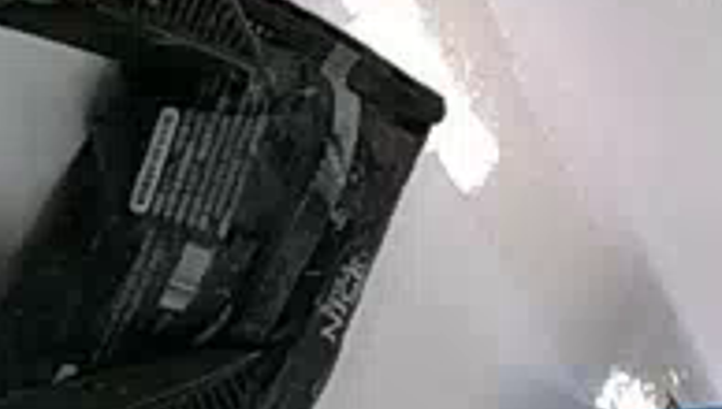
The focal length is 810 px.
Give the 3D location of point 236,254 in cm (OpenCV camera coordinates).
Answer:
(-2.7, 1.1, 19.0)

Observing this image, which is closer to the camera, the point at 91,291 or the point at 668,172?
the point at 91,291

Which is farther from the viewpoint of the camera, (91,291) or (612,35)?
(612,35)

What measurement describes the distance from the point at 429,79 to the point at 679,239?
0.163 meters

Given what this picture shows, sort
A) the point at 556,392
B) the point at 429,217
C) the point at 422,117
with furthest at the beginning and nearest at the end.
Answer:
1. the point at 556,392
2. the point at 429,217
3. the point at 422,117

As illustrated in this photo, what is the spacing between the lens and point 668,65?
1.138 feet

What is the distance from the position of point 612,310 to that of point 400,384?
11.4 cm

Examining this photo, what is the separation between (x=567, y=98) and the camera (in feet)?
0.994

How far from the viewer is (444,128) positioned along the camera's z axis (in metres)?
0.265

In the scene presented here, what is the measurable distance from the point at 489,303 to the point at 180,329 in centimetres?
12.3

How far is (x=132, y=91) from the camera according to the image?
198 mm

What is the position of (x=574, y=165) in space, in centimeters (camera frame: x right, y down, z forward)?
(8.4, -1.5, 30.6)

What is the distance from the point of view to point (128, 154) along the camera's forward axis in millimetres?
184

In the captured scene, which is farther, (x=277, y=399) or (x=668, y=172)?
(x=668, y=172)

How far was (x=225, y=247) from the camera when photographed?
0.618 feet

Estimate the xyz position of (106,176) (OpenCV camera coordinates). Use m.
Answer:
(-0.053, -0.006, 0.186)

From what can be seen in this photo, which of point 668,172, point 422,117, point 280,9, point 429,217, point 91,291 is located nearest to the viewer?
point 91,291

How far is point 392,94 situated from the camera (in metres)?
0.219

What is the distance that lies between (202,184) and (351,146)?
3.9 cm

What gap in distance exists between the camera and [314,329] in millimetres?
200

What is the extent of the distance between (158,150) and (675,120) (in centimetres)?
25.1

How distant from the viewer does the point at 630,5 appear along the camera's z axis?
0.328 m

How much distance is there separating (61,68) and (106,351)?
6.4cm
